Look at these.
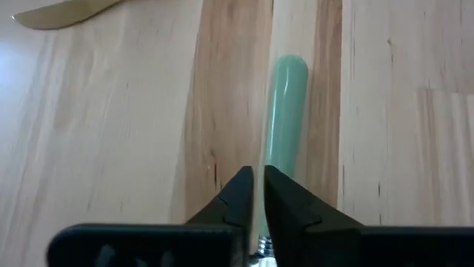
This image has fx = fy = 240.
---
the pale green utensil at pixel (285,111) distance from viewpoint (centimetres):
13.1
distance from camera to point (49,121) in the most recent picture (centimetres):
12.5
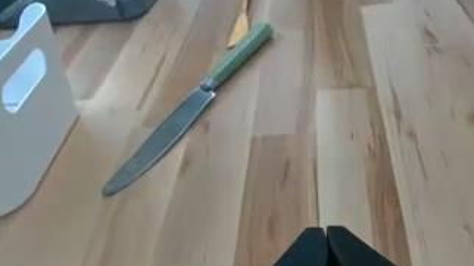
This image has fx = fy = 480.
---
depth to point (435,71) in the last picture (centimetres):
33.6
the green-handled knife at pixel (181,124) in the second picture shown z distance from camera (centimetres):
33.6
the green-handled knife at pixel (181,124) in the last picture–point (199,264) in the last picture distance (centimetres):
12.4
